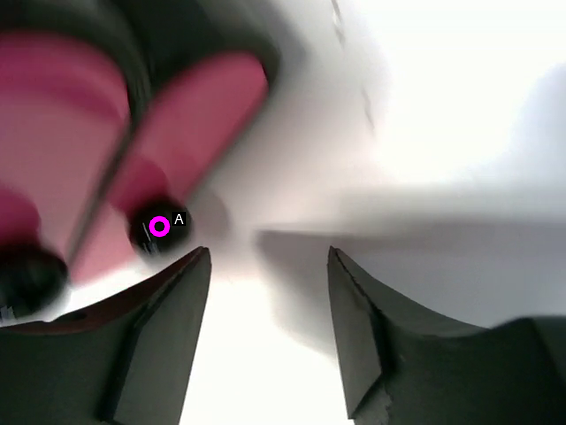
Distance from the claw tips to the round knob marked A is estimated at 0.051 metres.
